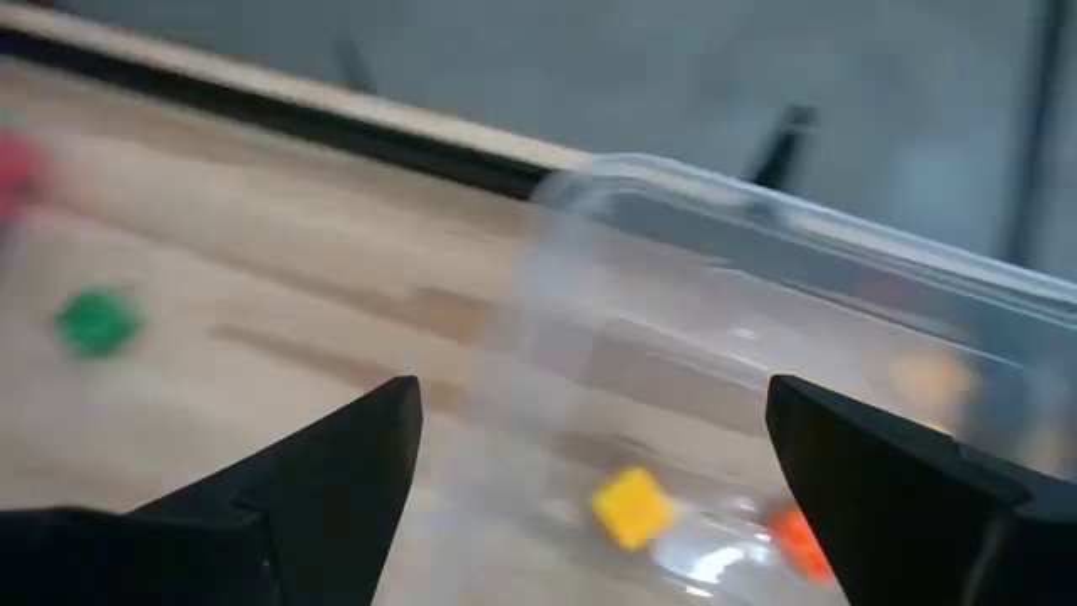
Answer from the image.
**Keeping the green block near (98, 325) where it is, which way must the small yellow cube near (633, 507) be moved to reach it, right or left?
[A] right
[B] left**
[B] left

**Do you think the small yellow cube near (633, 507) is narrow enough for the gripper fingers if they open to 1 centimetre?
[A] Yes
[B] No**
[B] No

**Does the green block near (98, 325) measure narrower than 10 centimetres?
[A] Yes
[B] No**
[A] Yes

